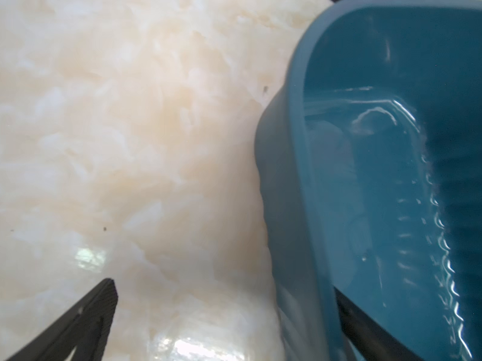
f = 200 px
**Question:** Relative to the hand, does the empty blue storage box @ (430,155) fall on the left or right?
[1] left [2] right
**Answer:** 2

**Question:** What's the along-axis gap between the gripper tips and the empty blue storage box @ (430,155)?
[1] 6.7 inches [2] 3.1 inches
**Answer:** 2

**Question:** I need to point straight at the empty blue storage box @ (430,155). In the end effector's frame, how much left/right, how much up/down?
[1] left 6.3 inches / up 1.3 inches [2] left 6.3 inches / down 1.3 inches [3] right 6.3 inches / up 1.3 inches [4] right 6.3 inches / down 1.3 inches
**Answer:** 3

